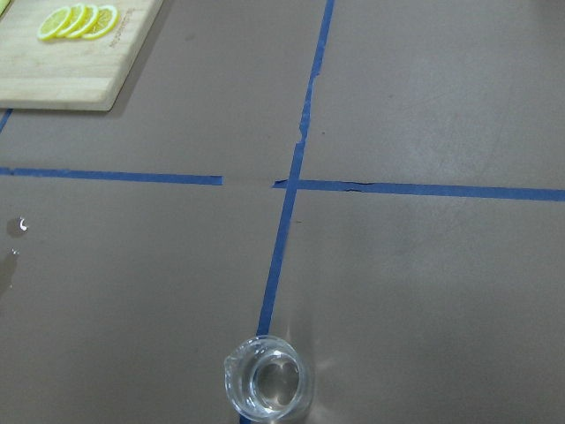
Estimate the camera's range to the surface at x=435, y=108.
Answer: around 38.0 cm
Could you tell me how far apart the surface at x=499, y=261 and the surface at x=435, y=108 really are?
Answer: around 15.3 cm
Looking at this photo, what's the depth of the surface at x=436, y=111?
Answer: around 37.9 cm
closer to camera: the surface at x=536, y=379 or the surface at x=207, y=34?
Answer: the surface at x=536, y=379
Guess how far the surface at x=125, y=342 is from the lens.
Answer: around 34.8 cm
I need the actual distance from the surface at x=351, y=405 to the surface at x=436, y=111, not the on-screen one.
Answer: around 26.4 cm
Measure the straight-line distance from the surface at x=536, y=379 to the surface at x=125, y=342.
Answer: around 31.3 cm
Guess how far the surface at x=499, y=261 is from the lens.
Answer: around 30.9 cm
